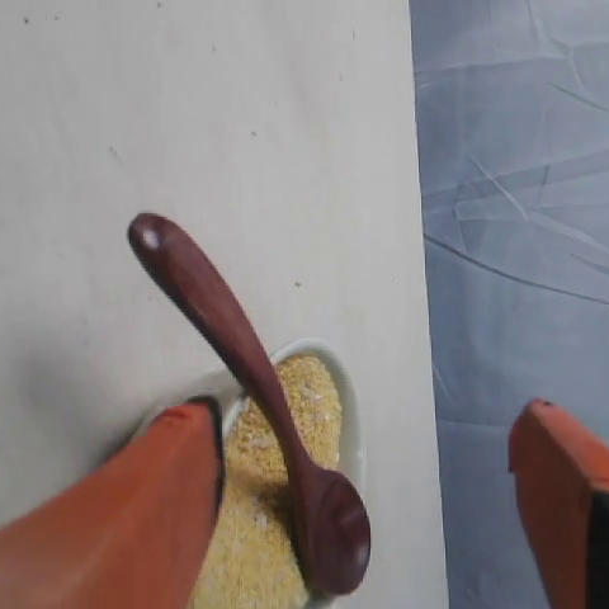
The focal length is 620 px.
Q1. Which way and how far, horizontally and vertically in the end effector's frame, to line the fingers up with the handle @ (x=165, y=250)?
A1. 1.8in left, then 1.1in up

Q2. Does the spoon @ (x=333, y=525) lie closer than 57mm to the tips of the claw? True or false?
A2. False

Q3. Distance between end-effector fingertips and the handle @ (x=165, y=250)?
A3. 2.5in

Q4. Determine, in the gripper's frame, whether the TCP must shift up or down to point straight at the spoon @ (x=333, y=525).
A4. Down

